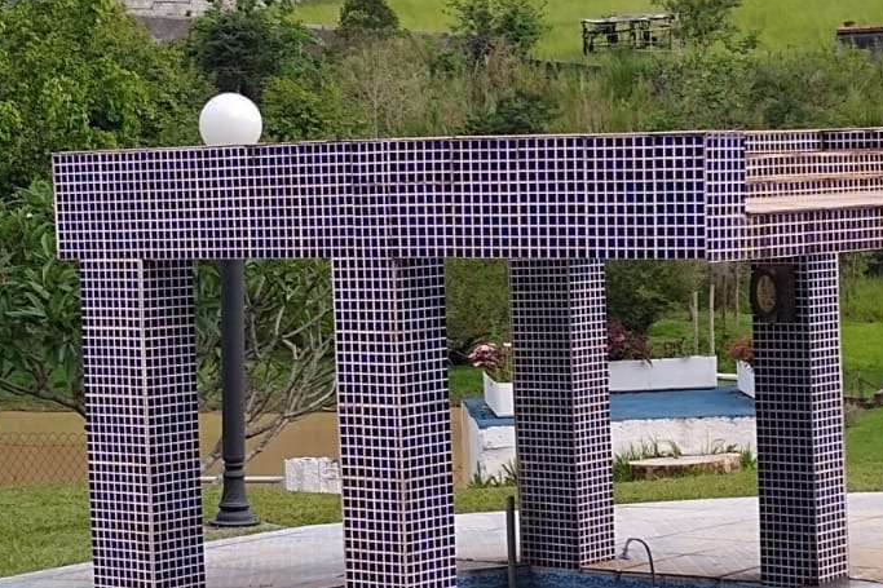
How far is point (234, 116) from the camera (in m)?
8.664
